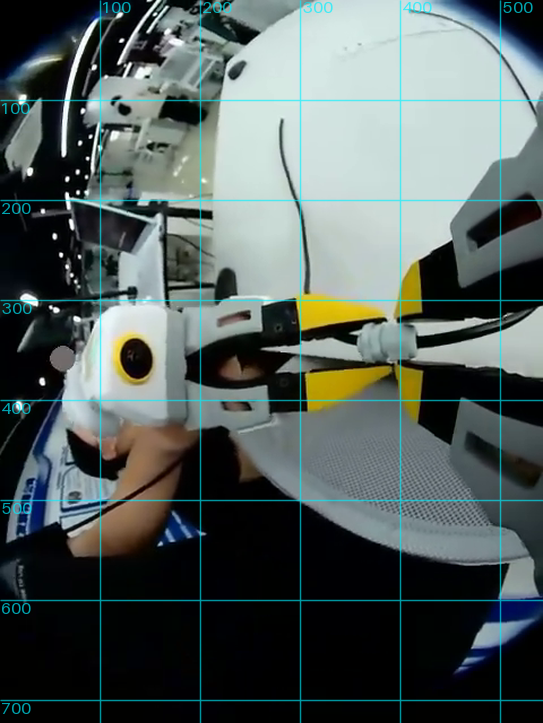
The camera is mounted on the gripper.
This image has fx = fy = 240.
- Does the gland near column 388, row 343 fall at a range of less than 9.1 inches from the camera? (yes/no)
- yes
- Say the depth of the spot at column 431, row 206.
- 7.7 inches
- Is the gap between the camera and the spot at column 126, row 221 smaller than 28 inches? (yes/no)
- yes
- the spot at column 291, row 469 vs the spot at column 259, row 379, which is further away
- the spot at column 291, row 469
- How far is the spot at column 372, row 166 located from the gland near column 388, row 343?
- 11.0 inches
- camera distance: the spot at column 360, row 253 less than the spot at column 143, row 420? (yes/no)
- no
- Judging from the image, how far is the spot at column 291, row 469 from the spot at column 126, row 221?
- 24.4 inches
